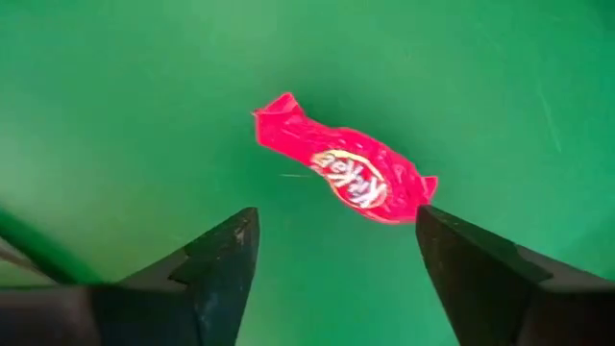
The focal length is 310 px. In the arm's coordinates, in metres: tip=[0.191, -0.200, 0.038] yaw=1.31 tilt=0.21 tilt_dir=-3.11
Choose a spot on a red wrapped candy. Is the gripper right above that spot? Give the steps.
Red wrapped candy: at (341, 173)
Spot straight below the gripper: (334, 193)
Error right in the image ≈ 0.001 m
Error up in the image ≈ 0.014 m
Image right, in the arm's axes = (cos(yaw), sin(yaw)) = (cos(1.31), sin(1.31)) = (0.258, 0.966)
Image up, in the arm's axes = (-sin(yaw), cos(yaw)) = (-0.966, 0.258)
Move = error right × image right + error up × image up = 0.001 × (0.258, 0.966) + 0.014 × (-0.966, 0.258) = (-0.013, 0.005) m
New position = tip + move = (0.191, -0.200) + (-0.013, 0.005) = (0.178, -0.195) m
Distance to move = √((-0.013)² + 0.005²) = 0.014 m
Lined up (within 0.02 m)? 0.014 < 0.02, so yes
